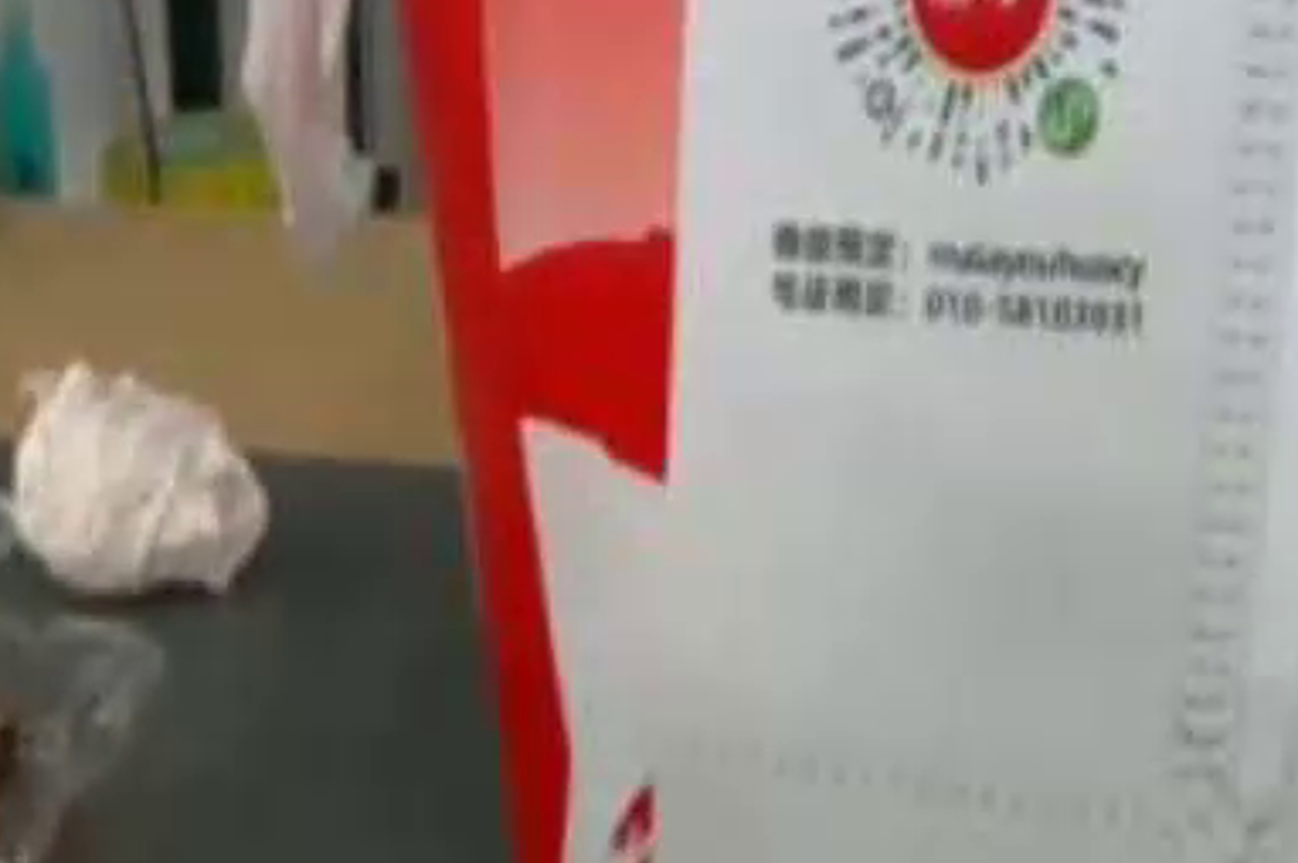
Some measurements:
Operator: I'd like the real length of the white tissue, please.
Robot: It's 79 mm long.
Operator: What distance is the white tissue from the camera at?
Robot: I'd estimate 544 mm.
